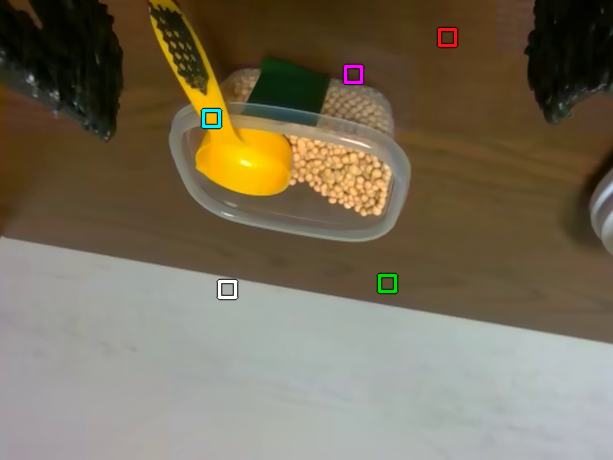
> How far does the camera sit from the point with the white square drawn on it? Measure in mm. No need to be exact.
639
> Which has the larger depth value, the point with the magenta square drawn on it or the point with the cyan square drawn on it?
point with the magenta square drawn on it
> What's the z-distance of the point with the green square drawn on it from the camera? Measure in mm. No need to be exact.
546
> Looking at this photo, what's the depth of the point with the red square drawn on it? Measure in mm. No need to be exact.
246
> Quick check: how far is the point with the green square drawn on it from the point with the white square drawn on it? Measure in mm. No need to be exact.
245
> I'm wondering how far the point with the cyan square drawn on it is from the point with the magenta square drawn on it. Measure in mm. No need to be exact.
106
